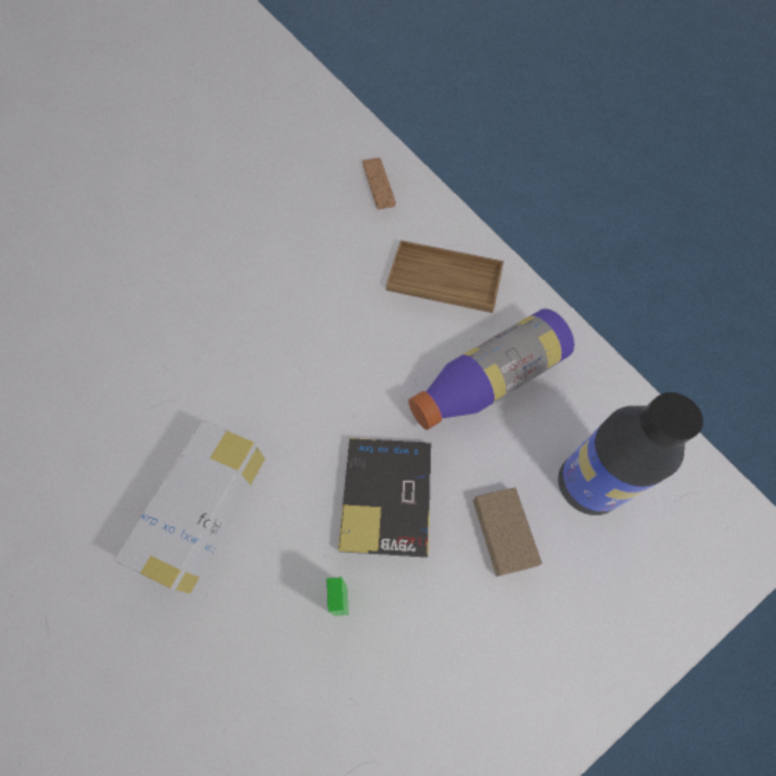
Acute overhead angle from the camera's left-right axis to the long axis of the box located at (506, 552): 77 degrees
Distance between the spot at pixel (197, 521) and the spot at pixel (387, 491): 14 centimetres
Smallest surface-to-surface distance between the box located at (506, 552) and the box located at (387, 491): 4 centimetres
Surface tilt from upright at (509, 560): 90 degrees
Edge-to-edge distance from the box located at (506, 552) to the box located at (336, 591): 11 centimetres
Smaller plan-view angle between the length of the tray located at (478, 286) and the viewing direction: 76 degrees
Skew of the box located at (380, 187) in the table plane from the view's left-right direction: 76 degrees
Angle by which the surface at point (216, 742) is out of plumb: 90 degrees
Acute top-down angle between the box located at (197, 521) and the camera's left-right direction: 67 degrees
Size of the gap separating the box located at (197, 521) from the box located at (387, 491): 7 centimetres
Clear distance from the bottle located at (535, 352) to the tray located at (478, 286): 3 centimetres
